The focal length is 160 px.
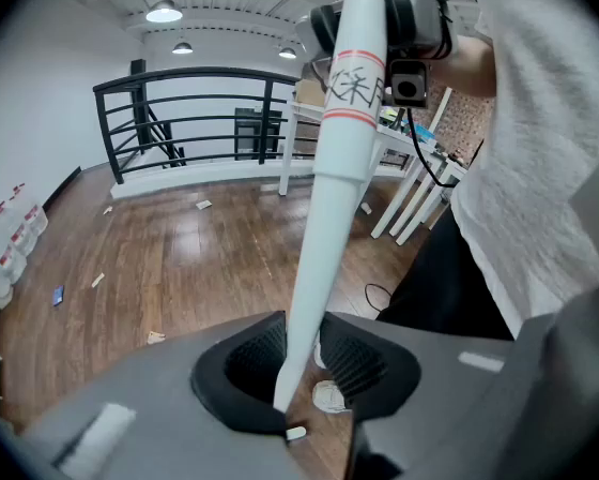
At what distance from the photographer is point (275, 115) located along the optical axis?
558.8cm

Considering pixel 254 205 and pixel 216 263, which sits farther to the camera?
pixel 254 205

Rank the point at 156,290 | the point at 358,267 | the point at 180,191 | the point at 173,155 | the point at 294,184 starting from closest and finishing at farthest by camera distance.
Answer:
the point at 156,290 < the point at 358,267 < the point at 180,191 < the point at 294,184 < the point at 173,155

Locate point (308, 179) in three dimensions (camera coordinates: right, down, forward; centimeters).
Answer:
(10.4, -69.2, 177.4)

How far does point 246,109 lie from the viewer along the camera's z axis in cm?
494.1

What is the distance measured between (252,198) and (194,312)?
38.12 inches

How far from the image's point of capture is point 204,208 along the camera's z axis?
1131mm

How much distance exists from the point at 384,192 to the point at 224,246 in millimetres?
2035

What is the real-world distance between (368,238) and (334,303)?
25.92 inches

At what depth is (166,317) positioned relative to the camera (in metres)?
0.59

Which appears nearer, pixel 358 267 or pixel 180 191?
pixel 358 267

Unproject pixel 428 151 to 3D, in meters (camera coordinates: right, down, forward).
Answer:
(0.768, -0.518, 0.731)

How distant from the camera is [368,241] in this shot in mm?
1212

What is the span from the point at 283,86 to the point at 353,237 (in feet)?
22.60

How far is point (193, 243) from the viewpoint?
897 millimetres

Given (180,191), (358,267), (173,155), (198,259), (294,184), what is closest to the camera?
(198,259)

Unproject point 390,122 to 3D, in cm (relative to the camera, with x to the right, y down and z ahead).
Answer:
(50.3, -64.0, 69.4)

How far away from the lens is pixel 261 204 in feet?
4.22

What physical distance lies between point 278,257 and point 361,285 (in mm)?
521

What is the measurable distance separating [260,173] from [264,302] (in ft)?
4.42

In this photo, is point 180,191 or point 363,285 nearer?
point 363,285

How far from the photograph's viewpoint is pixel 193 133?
171.16 inches

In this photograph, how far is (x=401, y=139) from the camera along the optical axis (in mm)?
553
